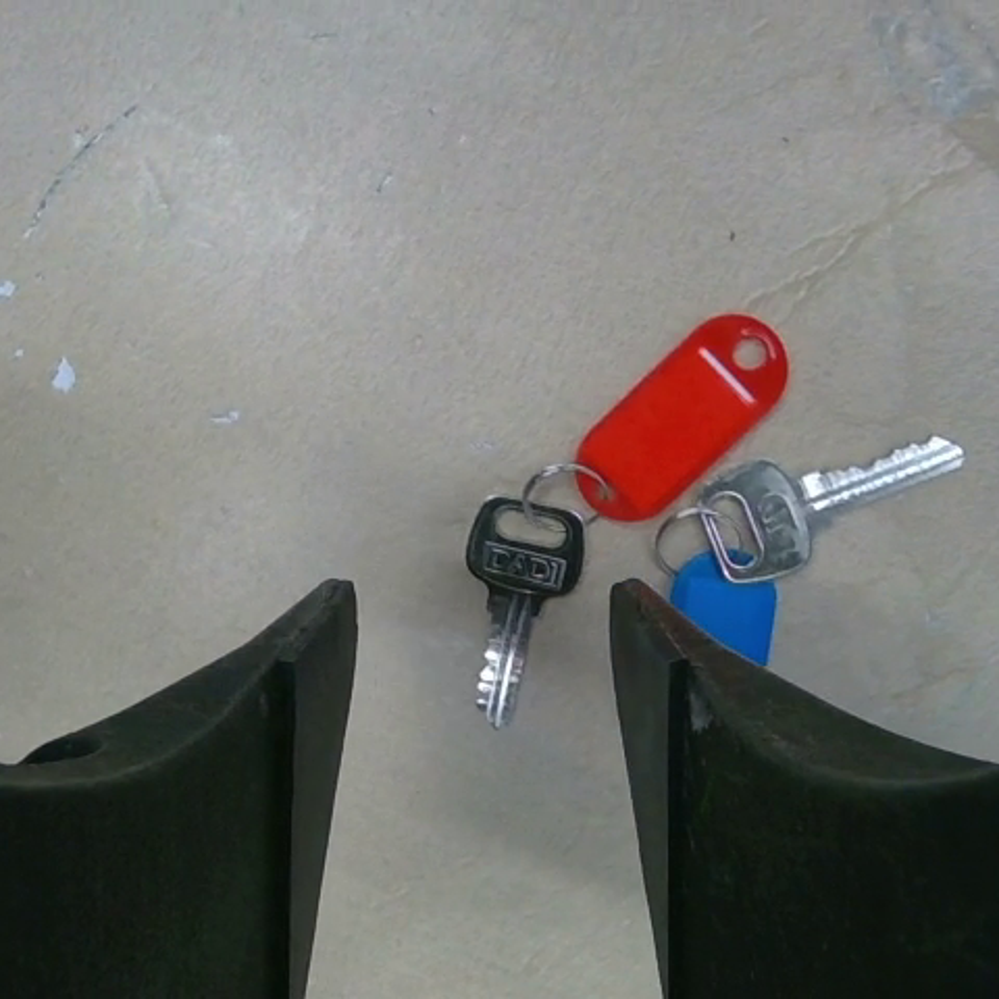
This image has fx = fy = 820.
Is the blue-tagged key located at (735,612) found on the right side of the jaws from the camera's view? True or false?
true
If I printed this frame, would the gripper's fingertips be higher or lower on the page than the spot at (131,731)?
In the frame, the gripper's fingertips appear higher than the spot at (131,731).
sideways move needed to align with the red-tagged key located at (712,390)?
It comes to 4.5 cm right.
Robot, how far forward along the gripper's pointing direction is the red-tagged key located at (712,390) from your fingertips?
Looks like 3.7 cm.
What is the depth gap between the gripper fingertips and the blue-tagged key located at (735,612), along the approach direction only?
That'd be 0.8 cm.
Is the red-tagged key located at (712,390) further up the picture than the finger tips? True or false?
True.
